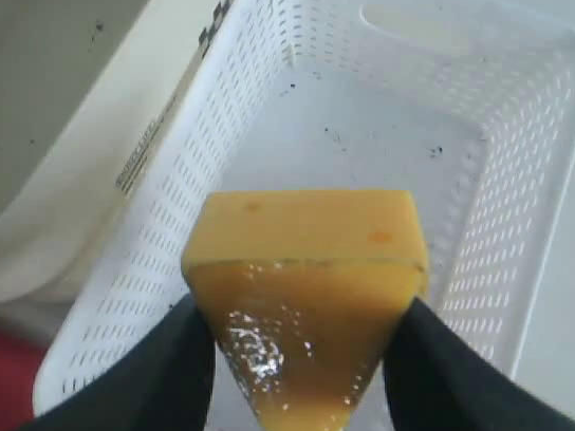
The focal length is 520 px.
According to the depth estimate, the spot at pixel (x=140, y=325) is 24.5cm from the camera.
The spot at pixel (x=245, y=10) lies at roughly 21.6cm from the camera.
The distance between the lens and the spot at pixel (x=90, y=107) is 14.4cm.
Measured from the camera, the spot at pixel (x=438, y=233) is 27.6cm away.
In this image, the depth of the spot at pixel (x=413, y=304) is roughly 10.8cm.
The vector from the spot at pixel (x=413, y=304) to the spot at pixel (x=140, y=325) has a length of 16.9cm.
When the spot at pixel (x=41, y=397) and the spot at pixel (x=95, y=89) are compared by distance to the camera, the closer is the spot at pixel (x=95, y=89).
